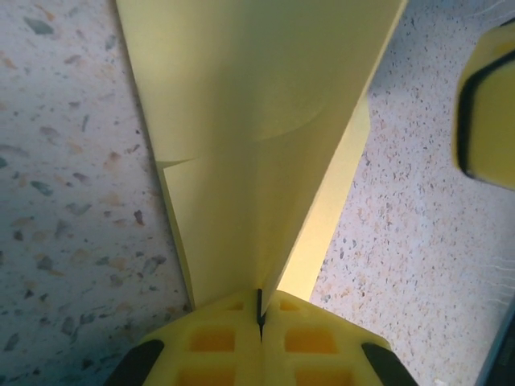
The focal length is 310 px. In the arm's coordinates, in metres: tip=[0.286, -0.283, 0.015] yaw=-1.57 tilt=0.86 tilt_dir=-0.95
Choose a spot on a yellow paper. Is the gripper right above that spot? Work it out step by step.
Yellow paper: at (253, 84)
Going straight down, the gripper lands at: (250, 302)
Gap right in the image ≈ 0.000 m
Gap up in the image ≈ 0.067 m
Image right, in the arm's axes = (cos(yaw), sin(yaw)) = (cos(-1.57), sin(-1.57)) = (0.001, -1.000)
Image up, in the arm's axes = (-sin(yaw), cos(yaw)) = (1.000, 0.001)
Move = gap right · image right + gap up · image up = 0.000 · (0.001, -1.000) + 0.067 · (1.000, 0.001) = (0.067, 0.000) m
New position = tip + move = (0.286, -0.283) + (0.067, 0.000) = (0.353, -0.283) m
Distance to move = √(0.067² + 0.000²) = 0.067 m
Lined up (within 0.02 m)? 0.067 ≥ 0.02, so no
